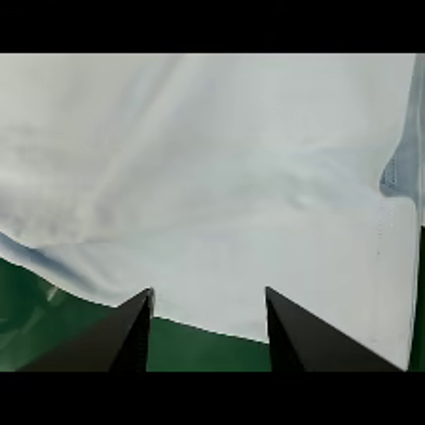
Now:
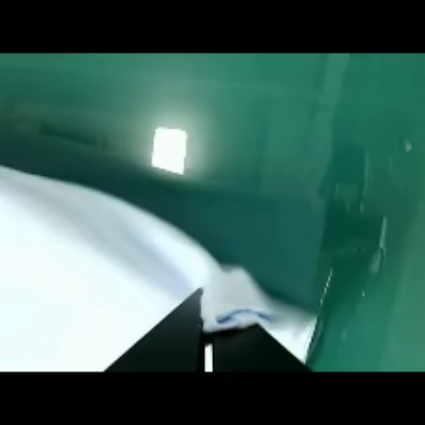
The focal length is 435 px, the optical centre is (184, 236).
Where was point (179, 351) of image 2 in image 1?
on the gripper
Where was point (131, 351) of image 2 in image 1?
on the gripper
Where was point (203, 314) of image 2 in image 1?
moved
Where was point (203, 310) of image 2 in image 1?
moved
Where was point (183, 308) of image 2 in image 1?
on the gripper
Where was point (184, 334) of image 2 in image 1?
on the gripper
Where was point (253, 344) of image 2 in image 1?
on the gripper
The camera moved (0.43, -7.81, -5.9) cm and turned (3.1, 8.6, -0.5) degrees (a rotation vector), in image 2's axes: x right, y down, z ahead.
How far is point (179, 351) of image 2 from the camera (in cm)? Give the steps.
In image 1: it moves with the camera, so can't triangulate
Depth by eye ≈ 11.4 cm
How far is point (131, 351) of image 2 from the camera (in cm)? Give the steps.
In image 1: it moves with the camera, so can't triangulate
Depth by eye ≈ 11.4 cm
